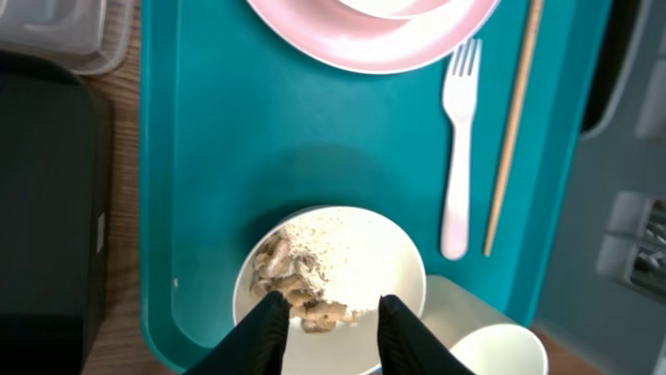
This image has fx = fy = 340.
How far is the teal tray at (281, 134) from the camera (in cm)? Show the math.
Real size ~ 30.1 cm
Edge pixels: (141, 185), (564, 185)
Apparent size = 564 - 141 = 423 px
Depth = focal length * real size / apparent size = 340 * 30.1 / 423 = 24.2 cm
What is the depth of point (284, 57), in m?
0.21
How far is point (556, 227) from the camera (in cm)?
26.7
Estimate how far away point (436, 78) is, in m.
0.23
